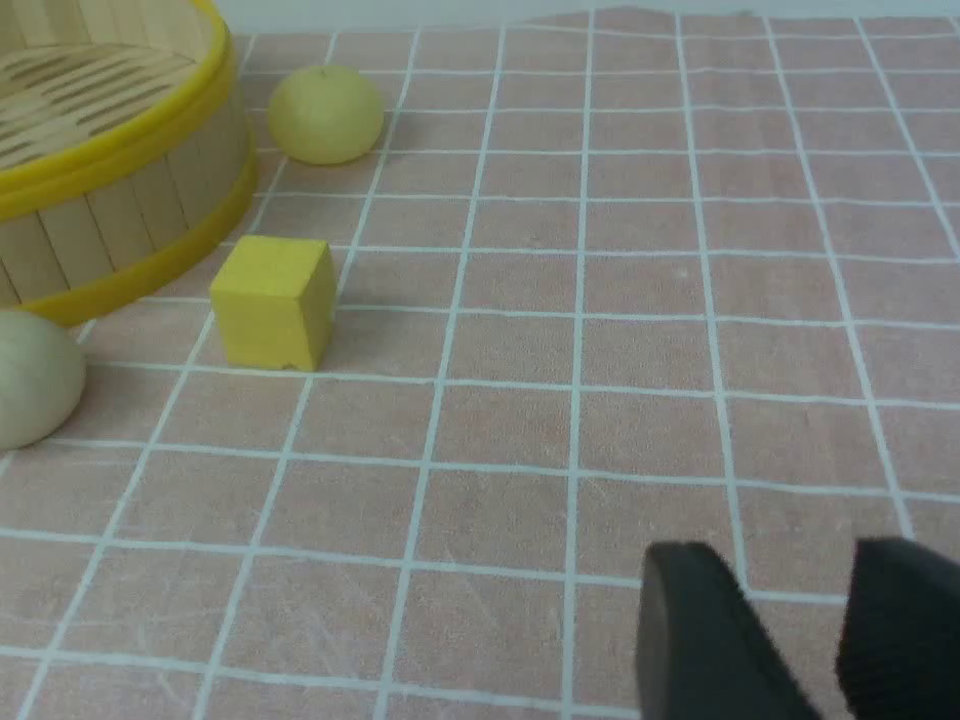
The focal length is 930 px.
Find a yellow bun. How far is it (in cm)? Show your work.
Pixel: (324, 114)
Edges: (267, 115), (385, 115)
Size in pixels = 385 − 267 = 118 px
Real size ≈ 5.6 cm
Distance from the camera = focal length × real size / size in pixels = 930 × 5.6 / 118 = 44.1 cm
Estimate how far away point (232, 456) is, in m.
0.318
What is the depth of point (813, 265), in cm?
36.4
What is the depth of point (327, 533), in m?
0.290
